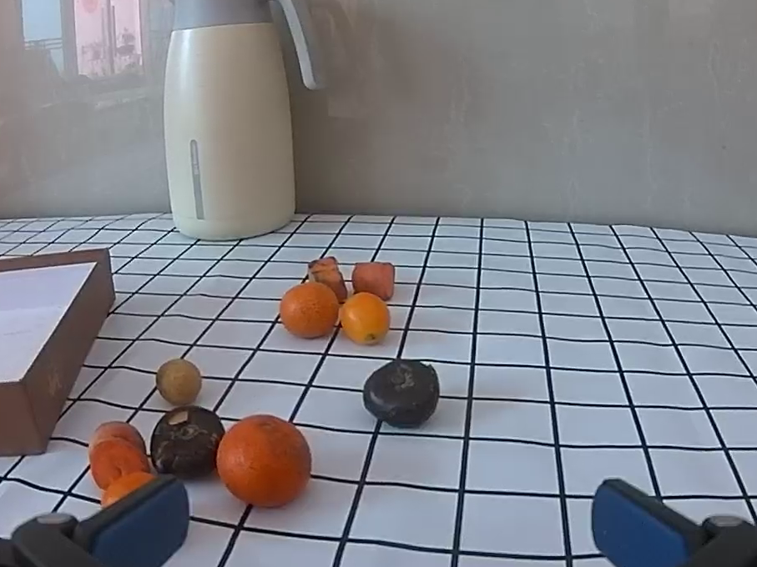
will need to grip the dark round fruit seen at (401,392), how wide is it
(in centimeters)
4.1cm

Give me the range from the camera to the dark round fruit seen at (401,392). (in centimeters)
32.7cm

